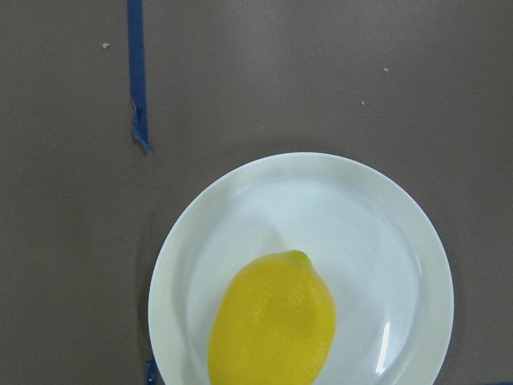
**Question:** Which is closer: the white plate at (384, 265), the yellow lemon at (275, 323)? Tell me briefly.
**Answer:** Looks like the yellow lemon.

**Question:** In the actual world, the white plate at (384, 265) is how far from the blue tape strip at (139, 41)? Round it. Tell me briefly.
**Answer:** Roughly 8 inches.

